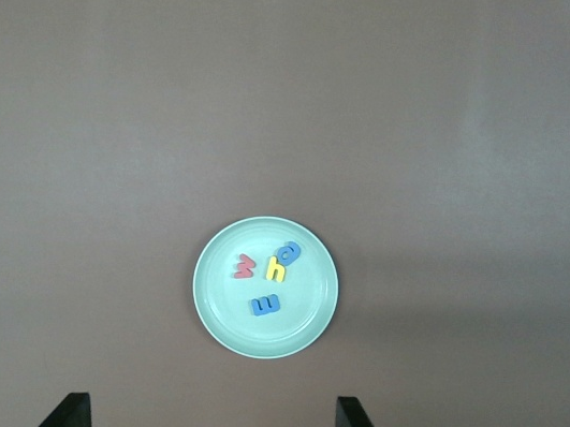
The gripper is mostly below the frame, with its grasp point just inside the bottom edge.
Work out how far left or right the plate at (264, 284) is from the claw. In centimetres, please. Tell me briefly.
Maybe 4.4 cm to the right.
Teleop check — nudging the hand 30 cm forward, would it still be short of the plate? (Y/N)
Y
